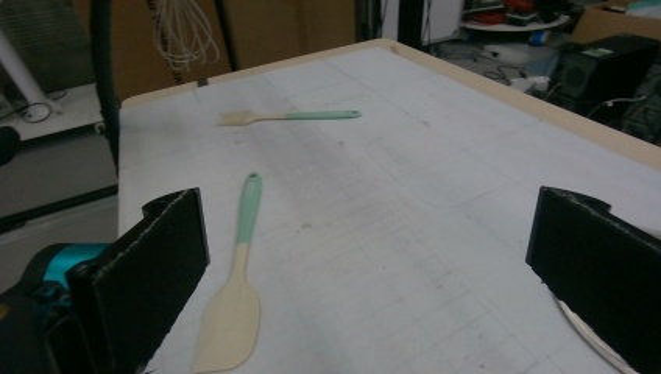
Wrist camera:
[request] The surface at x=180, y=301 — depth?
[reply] That's 7.7 centimetres.
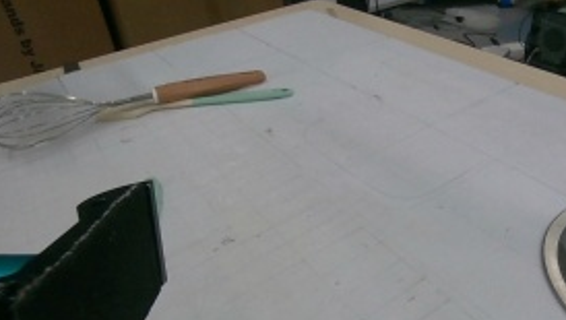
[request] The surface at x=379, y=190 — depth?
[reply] That's 33.1 centimetres.
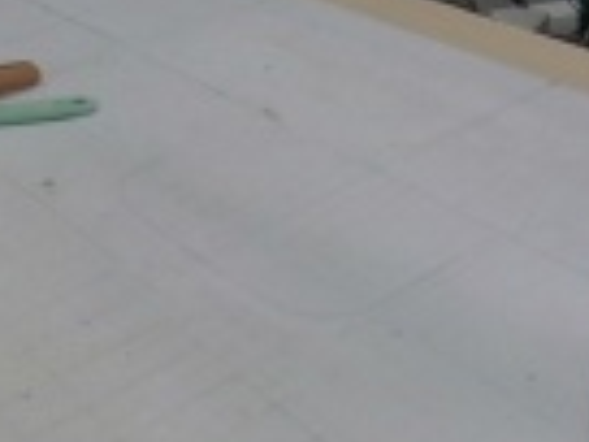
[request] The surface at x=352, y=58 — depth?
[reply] That's 53.4 centimetres.
